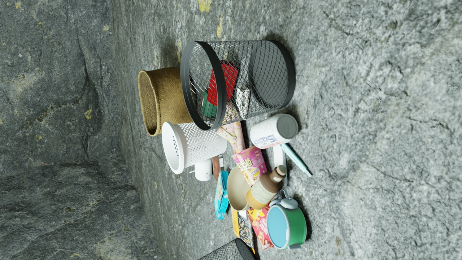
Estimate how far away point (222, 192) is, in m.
1.292
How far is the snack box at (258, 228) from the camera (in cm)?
105.4
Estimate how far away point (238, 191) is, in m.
1.097
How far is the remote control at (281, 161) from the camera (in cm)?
95.4
